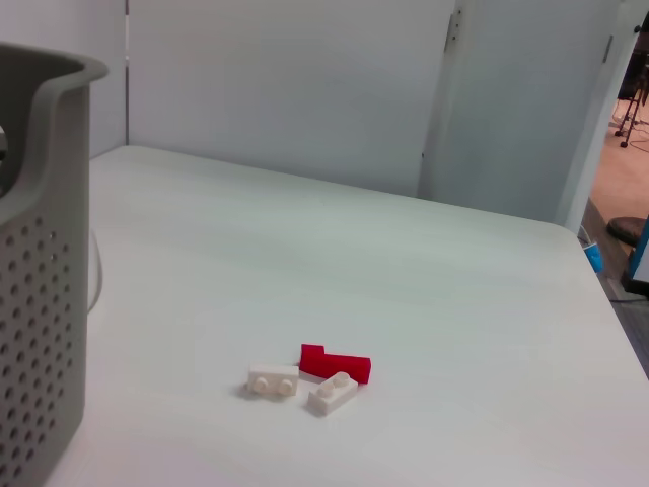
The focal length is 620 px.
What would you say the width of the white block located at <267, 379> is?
approximately 1.7 centimeters
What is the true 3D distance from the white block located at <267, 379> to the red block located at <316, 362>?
approximately 3.9 centimeters
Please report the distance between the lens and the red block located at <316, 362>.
approximately 41.1 centimeters
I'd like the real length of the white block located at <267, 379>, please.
approximately 3.0 centimeters
